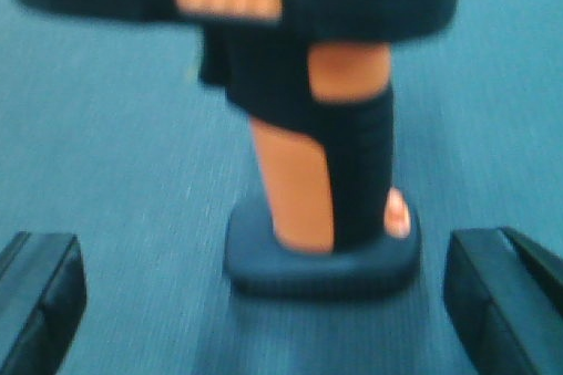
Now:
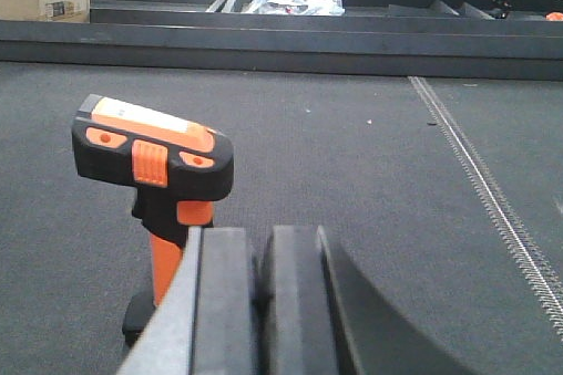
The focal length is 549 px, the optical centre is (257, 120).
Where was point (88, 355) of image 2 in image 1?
[171, 314]
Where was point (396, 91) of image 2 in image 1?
out of view
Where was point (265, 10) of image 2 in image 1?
out of view
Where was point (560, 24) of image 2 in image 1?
out of view
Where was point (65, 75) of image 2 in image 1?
out of view
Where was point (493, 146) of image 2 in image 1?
out of view
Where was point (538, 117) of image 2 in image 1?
out of view
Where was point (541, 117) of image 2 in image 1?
out of view
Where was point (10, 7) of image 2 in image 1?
out of view
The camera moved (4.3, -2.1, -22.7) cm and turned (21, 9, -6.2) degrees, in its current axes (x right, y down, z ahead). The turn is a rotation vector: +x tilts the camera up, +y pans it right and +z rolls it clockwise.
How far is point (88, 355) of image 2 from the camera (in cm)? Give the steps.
Same point in image 1: (171, 314)
Lens distortion: small
Corrected for the turn = (171, 314) rotated by (-21, -9, 6.2) degrees = (6, 586)
Shift in y = 586 - 355 = 231 px
Pixels from centre = 586 - 120 = 466 px
Depth = (focal length · move down - pixels from centre · move ahead) / shift = (549 · (-2.1) - 466 · (-22.7)) / 231 = (-1152.9 - (-10578.2)) / 231 = 9425.3 / 231 = 40.8 cm
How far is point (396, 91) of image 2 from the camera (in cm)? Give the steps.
Same point in image 1: out of view, so can't triangulate
Depth ≈ 90.4 cm
